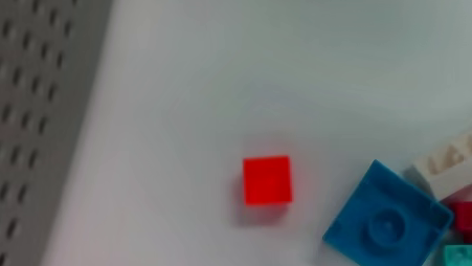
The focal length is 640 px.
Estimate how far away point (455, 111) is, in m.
0.224
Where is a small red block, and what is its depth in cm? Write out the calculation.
Pixel: (268, 183)
Endpoints: (265, 157), (268, 205)
Span in pixels = √((268 - 265)² + (205 - 157)²) = 48 px
Real span ≈ 1.6 cm
Distance from the camera = focal length × real span / span in pixels = 640 × 1.6 / 48 = 21.3 cm
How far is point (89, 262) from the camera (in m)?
0.217
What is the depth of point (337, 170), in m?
0.221
